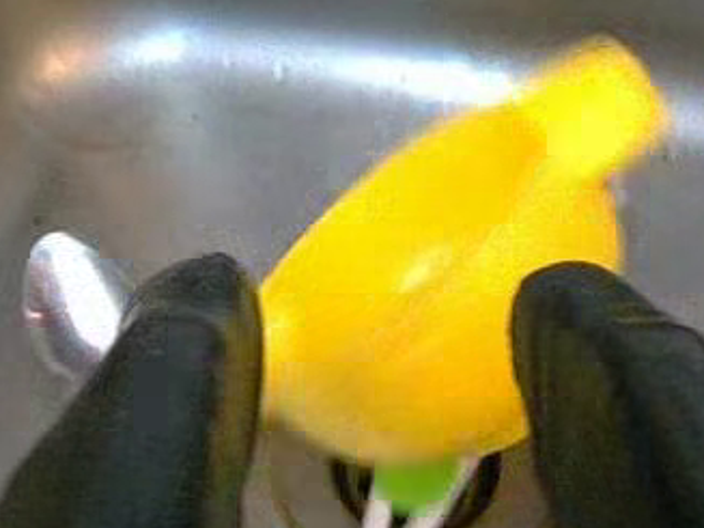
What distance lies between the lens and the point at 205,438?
0.066 metres

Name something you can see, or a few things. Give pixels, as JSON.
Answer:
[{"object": "metal spoon", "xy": [69, 300]}]

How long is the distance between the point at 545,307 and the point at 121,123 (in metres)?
0.263

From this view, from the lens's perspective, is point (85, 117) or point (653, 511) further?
point (85, 117)

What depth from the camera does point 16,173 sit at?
312 mm

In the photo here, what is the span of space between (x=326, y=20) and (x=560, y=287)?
231 mm

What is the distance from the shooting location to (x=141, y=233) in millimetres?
307

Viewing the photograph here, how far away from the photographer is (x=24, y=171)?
31.4 centimetres

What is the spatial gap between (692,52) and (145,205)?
192mm

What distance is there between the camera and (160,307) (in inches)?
3.14

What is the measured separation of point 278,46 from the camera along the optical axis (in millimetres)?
316

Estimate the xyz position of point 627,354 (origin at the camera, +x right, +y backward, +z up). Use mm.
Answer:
(24, -77, -8)

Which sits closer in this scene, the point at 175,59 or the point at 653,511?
the point at 653,511

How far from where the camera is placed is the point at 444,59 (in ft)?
1.004

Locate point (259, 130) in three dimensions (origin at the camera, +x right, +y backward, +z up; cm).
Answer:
(-3.6, -32.5, 5.1)

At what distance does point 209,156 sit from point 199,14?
0.052 meters

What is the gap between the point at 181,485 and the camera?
2.42 inches
